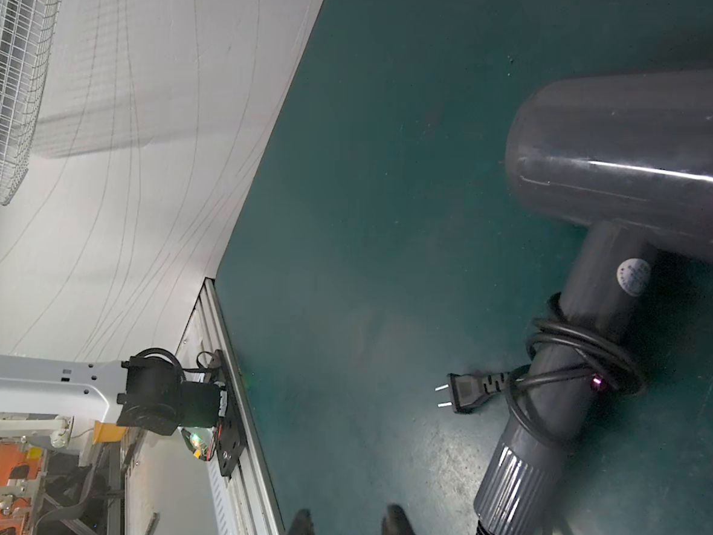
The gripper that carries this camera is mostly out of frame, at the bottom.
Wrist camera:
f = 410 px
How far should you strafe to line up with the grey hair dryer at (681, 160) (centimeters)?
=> 13.8 right
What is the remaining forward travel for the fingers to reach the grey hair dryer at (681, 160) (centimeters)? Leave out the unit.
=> 11.3
